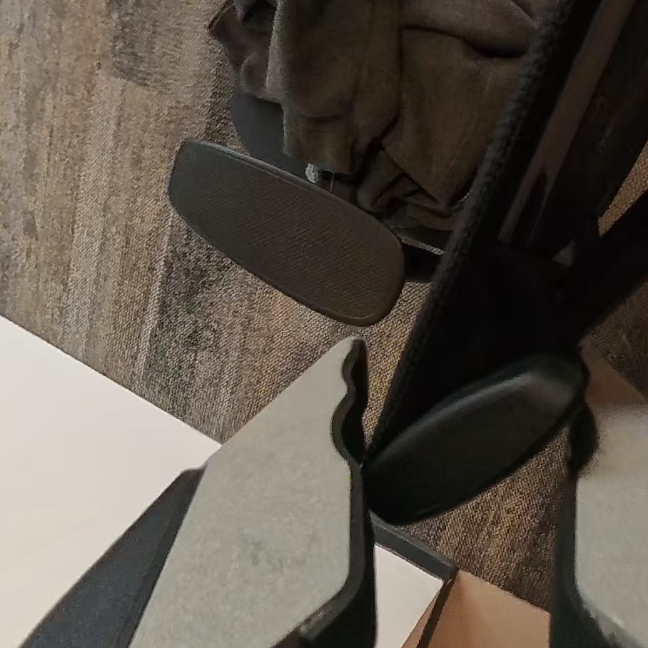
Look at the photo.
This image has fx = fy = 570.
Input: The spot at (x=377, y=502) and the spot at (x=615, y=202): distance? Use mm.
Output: 1010 millimeters
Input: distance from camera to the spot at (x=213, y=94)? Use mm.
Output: 1345 millimeters
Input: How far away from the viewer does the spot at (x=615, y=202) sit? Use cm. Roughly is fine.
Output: 95 centimeters
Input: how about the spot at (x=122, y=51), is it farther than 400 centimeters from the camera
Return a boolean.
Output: False
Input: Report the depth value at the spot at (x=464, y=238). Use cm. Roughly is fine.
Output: 12 centimeters
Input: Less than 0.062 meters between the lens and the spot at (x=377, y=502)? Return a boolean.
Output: False
